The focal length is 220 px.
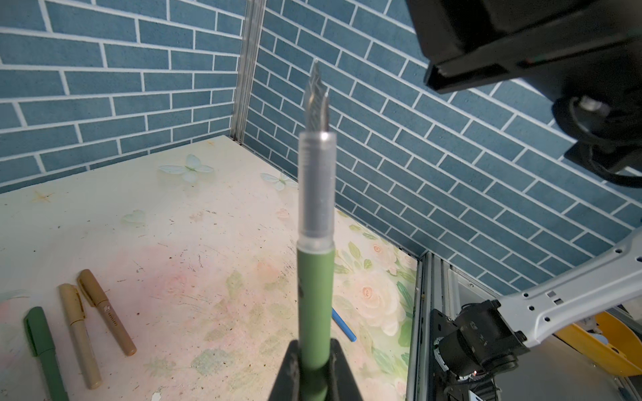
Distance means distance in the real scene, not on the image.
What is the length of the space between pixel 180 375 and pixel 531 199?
76.2 cm

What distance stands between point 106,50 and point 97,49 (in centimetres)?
1.3

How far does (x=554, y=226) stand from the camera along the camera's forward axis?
53.4 cm

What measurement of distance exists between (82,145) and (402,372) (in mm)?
709

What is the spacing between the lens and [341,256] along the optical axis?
21.40 inches

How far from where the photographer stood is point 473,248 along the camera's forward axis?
0.64 metres

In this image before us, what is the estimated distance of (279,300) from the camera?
0.41 metres

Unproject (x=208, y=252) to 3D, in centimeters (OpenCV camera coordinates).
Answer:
(-19.4, 5.8, 42.1)

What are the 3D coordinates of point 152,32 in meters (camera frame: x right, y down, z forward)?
(-0.304, -0.333, 0.430)

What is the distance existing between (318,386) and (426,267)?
647 mm

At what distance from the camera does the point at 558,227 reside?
532 millimetres

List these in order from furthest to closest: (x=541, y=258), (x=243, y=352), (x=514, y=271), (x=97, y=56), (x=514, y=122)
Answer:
1. (x=514, y=271)
2. (x=541, y=258)
3. (x=514, y=122)
4. (x=97, y=56)
5. (x=243, y=352)

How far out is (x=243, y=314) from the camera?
0.37 metres

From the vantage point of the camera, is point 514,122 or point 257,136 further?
point 257,136

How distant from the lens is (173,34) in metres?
0.46

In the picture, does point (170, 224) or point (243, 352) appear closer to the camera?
point (243, 352)

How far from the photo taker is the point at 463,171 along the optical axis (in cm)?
56.3
